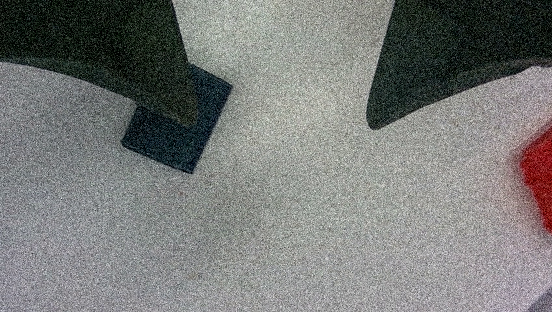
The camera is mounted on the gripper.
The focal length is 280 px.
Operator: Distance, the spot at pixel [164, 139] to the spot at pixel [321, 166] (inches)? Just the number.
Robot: 7.3
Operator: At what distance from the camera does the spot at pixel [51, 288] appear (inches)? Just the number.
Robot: 11.2
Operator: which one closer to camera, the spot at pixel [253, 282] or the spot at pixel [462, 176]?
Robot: spot at pixel [253, 282]
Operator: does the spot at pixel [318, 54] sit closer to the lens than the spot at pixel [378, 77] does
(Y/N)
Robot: N.
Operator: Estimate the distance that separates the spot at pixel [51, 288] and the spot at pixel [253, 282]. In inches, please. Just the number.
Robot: 8.2
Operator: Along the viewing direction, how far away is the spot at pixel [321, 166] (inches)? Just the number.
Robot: 13.9
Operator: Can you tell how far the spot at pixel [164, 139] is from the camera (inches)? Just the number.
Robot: 11.2
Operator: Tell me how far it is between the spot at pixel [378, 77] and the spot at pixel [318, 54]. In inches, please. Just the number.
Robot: 9.0
